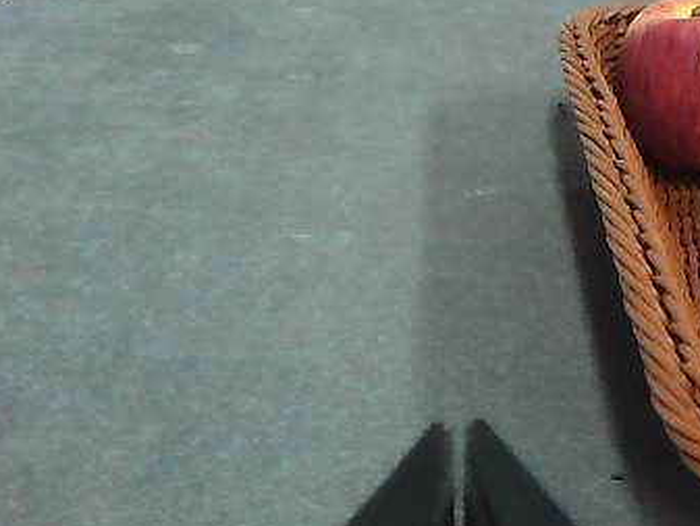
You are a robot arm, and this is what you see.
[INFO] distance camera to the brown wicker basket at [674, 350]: 21.8 centimeters
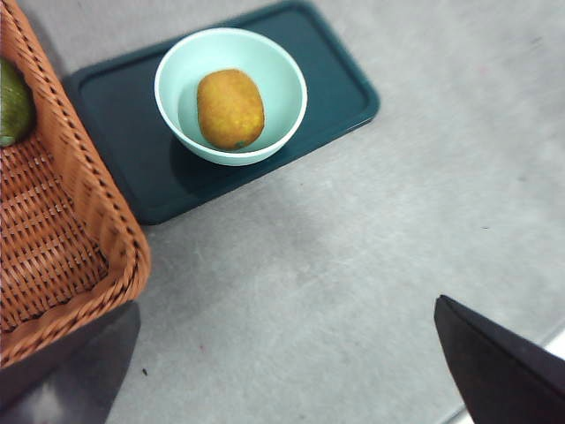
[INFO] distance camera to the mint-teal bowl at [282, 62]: 35.2 centimeters
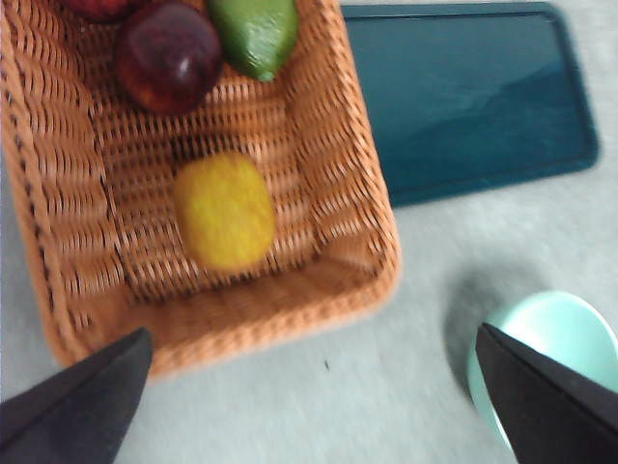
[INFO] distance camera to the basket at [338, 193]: 28.8 centimeters
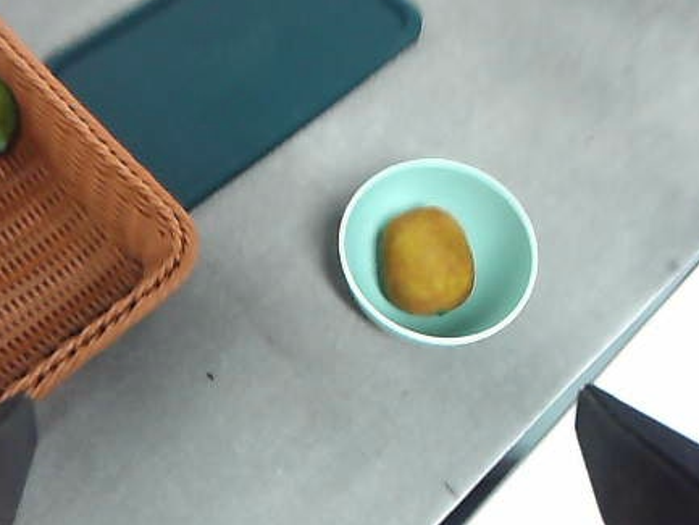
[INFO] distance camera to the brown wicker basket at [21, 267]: 45.8 centimeters
